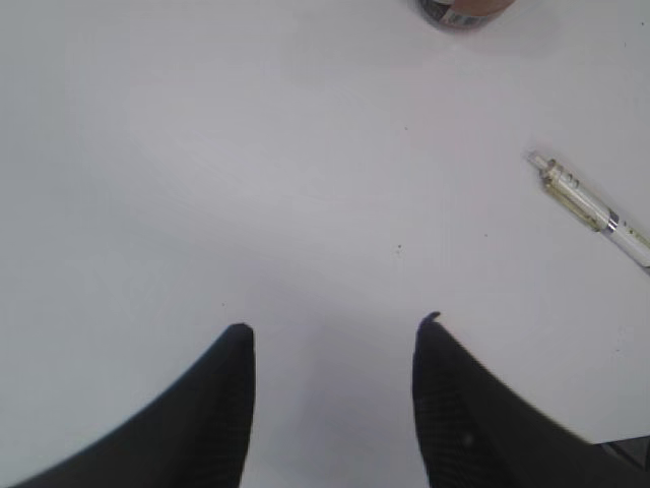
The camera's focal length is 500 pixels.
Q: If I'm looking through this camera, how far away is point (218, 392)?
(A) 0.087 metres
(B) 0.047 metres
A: A
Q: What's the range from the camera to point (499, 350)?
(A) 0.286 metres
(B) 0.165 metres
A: A
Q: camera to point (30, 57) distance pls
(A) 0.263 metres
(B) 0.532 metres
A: A
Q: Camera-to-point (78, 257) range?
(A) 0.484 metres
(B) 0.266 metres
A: B
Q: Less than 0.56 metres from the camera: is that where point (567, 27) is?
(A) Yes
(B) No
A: A
